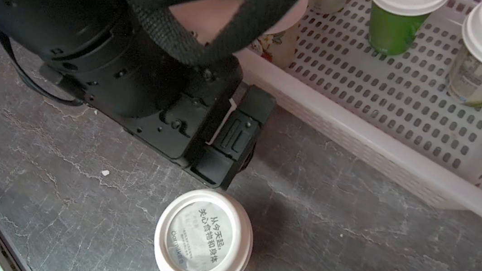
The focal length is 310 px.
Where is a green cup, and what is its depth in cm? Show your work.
Location: (391, 27)
Endpoints: (369, 26), (415, 36)
Size in pixels = √((415 − 369)² + (36 − 26)²) = 47 px
True size ≈ 4.6 cm
Distance from the camera = focal length × true size ÷ size in pixels = 310 × 4.6 ÷ 47 = 30.3 cm
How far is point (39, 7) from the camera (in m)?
0.10
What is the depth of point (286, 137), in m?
0.32
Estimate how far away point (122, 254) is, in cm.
29.9
